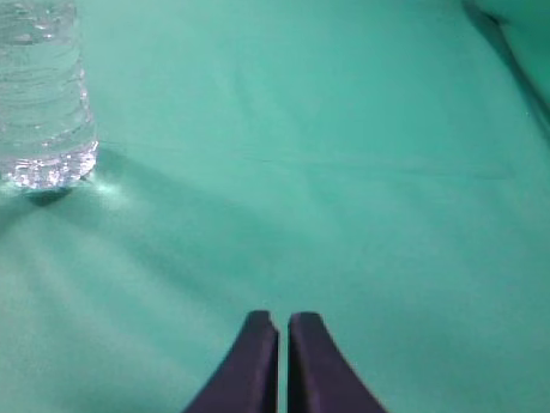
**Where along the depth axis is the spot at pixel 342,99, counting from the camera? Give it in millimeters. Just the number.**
445

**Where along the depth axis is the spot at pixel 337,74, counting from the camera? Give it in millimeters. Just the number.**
476

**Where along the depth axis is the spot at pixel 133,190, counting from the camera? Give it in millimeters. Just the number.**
354

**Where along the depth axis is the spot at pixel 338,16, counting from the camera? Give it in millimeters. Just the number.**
565

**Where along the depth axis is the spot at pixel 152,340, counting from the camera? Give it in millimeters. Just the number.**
275

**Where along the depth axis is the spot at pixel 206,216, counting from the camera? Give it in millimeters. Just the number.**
339

